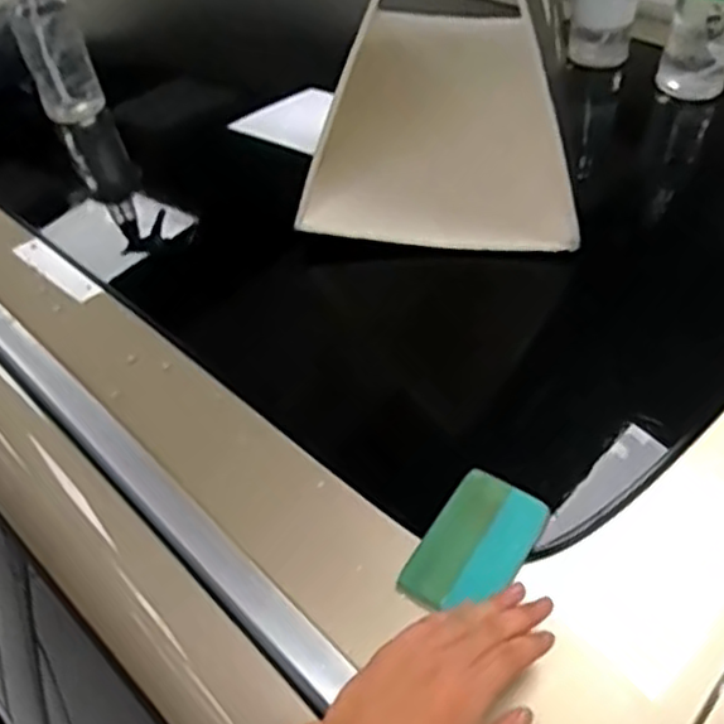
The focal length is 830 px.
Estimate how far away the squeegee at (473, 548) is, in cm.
66.1
